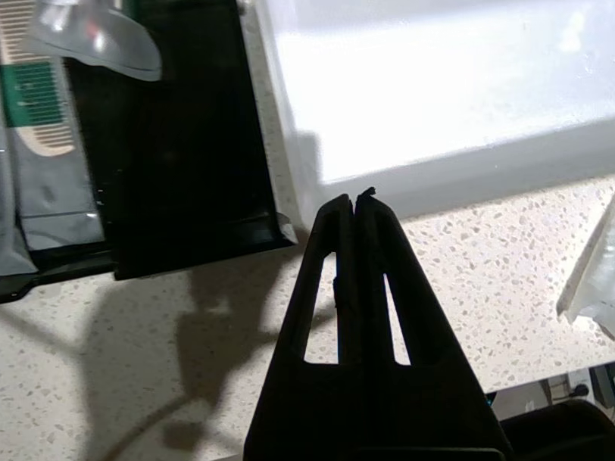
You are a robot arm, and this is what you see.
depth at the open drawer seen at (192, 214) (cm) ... 25
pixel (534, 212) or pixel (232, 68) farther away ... pixel (534, 212)
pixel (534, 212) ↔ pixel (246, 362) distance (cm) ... 20
